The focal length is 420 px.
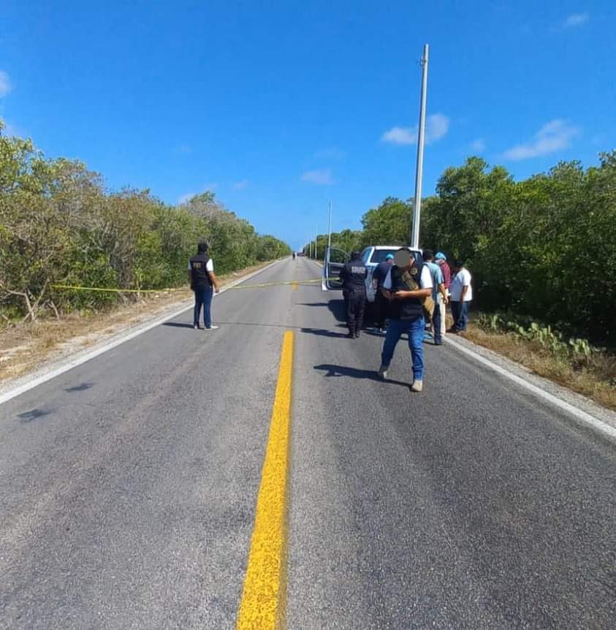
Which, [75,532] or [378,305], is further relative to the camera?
[378,305]

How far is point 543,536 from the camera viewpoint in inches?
97.7

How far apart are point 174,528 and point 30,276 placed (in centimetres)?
1078

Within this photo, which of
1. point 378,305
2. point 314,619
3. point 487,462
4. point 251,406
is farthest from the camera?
point 378,305

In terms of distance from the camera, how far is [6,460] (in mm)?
3332

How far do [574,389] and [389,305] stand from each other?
254 cm

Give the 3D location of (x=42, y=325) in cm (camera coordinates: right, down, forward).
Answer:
(-620, 25, 990)

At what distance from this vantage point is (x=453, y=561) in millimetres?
2258

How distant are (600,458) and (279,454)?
260 cm

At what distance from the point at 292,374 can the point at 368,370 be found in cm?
111

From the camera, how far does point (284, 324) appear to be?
10258 mm

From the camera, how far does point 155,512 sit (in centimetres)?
265

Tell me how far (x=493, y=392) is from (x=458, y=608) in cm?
355

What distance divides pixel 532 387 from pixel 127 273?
14562 millimetres

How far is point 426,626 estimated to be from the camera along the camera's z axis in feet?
6.11

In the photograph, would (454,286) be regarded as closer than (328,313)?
Yes

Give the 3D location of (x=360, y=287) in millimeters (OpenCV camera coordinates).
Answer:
(1062, -553, 8570)

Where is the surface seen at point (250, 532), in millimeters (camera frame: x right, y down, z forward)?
(-338, 1273, 2486)

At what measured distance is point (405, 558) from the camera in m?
2.27

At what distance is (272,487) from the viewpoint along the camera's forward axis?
9.71 feet

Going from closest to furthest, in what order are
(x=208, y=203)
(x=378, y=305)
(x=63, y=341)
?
(x=63, y=341), (x=378, y=305), (x=208, y=203)

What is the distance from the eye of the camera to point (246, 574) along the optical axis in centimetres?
216

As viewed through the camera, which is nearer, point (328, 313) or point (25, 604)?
point (25, 604)
